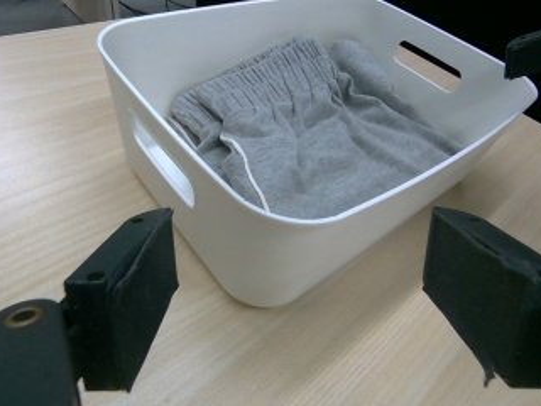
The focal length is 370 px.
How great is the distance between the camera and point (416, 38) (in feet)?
1.116

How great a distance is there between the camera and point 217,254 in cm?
20.1

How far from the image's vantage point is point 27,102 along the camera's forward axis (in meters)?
0.317

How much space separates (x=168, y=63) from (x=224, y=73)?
5.3 cm

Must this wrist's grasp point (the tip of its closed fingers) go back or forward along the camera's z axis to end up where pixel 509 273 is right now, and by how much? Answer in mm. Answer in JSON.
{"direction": "back", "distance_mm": 45}

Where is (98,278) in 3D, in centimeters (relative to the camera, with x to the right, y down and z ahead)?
(-3.0, 1.3, 6.4)

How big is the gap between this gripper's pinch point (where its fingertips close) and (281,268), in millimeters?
69

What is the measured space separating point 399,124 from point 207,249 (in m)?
0.238

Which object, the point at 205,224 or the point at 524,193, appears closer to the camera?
the point at 205,224

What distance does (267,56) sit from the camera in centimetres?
32.1

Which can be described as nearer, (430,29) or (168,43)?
(168,43)

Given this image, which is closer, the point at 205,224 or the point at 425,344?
the point at 205,224

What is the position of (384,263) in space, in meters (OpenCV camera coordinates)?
(0.081, 0.043, 0.261)

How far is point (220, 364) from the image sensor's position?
0.646 feet

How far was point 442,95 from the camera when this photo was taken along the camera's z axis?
341mm

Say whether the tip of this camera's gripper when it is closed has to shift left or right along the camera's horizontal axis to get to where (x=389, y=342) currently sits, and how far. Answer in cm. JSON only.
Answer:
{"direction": "right", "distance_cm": 6.2}

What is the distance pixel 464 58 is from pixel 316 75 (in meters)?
0.127

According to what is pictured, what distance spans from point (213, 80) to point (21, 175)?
15.6cm

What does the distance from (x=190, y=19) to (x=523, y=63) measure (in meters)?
0.232

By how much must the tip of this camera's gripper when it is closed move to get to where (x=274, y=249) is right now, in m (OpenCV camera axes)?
(-0.008, 0.013, 0.050)

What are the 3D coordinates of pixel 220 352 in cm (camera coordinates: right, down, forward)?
(-2.7, 8.2, 20.1)

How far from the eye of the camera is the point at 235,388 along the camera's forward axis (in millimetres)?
190

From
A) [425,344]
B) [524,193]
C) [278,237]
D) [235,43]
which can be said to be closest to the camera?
[278,237]

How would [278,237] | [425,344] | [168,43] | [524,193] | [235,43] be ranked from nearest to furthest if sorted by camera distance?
[278,237]
[425,344]
[168,43]
[235,43]
[524,193]

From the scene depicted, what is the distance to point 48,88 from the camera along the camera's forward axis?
0.333 m

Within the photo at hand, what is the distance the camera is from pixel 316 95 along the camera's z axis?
0.317m

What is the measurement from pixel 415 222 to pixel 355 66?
0.538 ft
